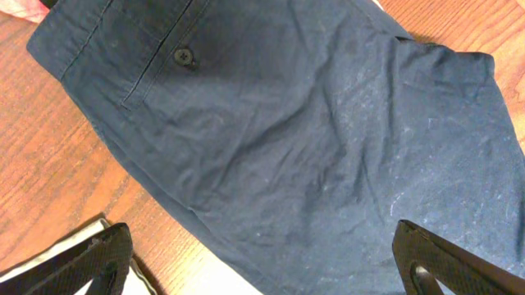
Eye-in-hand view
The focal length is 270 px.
Q1. From the wrist camera's point of view, how high or low is the dark button relative to the gripper's aim? Reply in plain English.
A1. 4.8 cm up in the wrist view.

Q2. In which direction and by how much should the end effector translate sideways to align with the navy cloth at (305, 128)? Reply in plain English.
A2. That's 4.1 cm to the right.

Q3. For the next grasp on the dark button, shift left or shift right? Reply in plain English.
A3. For the dark button, it's left.

Q4. Still short of the navy cloth after the jaws advance 7 cm straight ahead?
A4. Yes

Q5. Does the TCP fall short of the dark button after 40 cm along its heading?
A5. No

